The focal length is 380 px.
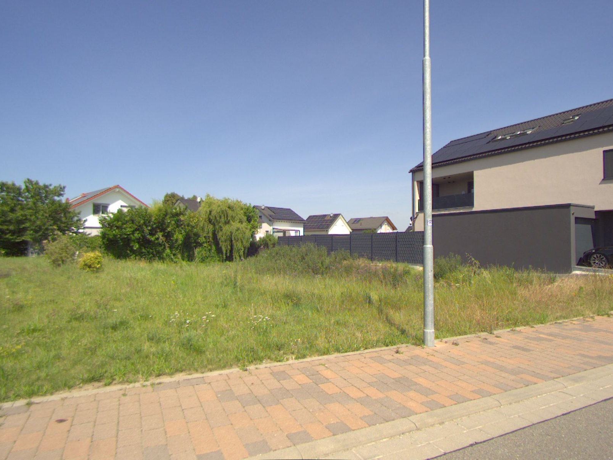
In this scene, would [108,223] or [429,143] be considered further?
[108,223]

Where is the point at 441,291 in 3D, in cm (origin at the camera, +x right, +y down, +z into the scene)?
(276, 122, 772)

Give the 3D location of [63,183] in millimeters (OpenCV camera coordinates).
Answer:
(-21861, -4056, 34004)

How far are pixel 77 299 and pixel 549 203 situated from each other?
63.2 ft

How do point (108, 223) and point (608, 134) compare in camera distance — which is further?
point (108, 223)

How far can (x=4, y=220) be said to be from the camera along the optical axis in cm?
3050

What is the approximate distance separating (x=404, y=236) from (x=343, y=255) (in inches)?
203

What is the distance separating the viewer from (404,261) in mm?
24854

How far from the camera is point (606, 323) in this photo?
6412mm

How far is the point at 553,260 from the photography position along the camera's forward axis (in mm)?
17658

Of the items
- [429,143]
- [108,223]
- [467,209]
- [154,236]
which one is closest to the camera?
[429,143]

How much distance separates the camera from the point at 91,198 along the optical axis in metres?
46.0

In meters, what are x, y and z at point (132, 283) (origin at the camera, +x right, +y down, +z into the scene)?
(-4.46, 1.33, 9.69)

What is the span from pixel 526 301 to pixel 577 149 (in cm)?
1573

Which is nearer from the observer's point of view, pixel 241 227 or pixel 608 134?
pixel 608 134

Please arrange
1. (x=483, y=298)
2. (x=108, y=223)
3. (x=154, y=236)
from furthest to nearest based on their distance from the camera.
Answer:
(x=154, y=236) → (x=108, y=223) → (x=483, y=298)

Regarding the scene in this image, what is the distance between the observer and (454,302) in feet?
23.1

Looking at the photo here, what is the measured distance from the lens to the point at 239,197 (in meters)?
43.8

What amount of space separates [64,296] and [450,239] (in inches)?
784

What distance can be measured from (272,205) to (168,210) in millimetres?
40210

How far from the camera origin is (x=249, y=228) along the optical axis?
41.4 meters

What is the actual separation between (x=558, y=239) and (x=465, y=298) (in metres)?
13.6

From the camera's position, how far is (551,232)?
701 inches
